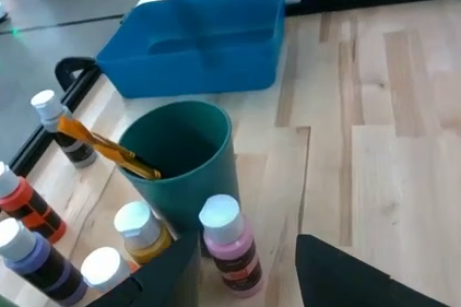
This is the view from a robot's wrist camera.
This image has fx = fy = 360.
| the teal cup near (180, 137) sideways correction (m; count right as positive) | -0.040 |
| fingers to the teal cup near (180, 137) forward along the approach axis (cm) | 19.4 |
